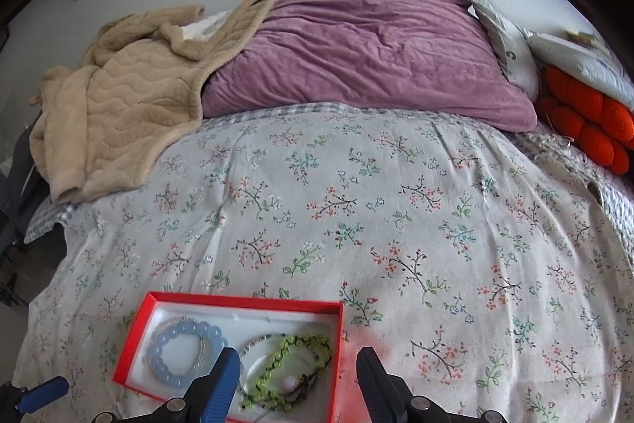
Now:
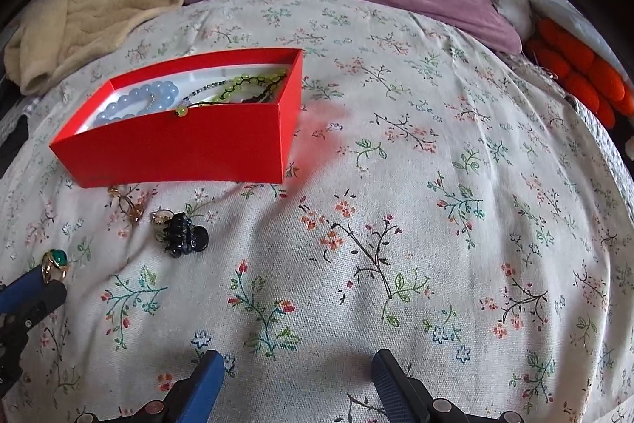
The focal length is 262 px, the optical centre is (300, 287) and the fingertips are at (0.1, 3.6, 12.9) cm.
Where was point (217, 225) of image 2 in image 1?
out of view
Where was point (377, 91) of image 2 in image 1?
[414, 298]
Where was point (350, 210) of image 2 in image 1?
out of view
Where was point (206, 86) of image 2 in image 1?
[254, 341]
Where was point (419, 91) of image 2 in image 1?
[455, 280]
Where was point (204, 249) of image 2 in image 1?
out of view
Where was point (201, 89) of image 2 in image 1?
[249, 344]
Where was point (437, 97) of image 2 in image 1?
[471, 280]
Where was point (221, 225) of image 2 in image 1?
out of view
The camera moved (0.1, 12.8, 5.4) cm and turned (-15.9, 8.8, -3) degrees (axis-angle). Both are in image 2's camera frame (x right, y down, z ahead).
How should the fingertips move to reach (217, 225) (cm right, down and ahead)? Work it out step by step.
Same point in image 1: out of view, so can't triangulate
Estimated depth ≈ 14.2 cm
Right of the camera ≈ -4.8 cm
Down from the camera ≈ -3.6 cm
Offset = (right, down, depth) - fingertips = (-4.8, -3.6, 14.2) - (0.1, 3.6, 12.9) = (-4.9, -7.2, 1.3) cm
Would closing now pinch that exact spot? no
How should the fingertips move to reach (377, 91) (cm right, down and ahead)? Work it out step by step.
Same point in image 1: (414, 298)
Lens distortion: too large to triangulate
Estimated depth ≈ 17.9 cm
Right of the camera ≈ 6.9 cm
Down from the camera ≈ -17.6 cm
Offset = (right, down, depth) - fingertips = (6.9, -17.6, 17.9) - (0.1, 3.6, 12.9) = (6.8, -21.2, 5.0) cm
Would closing now pinch that exact spot? no
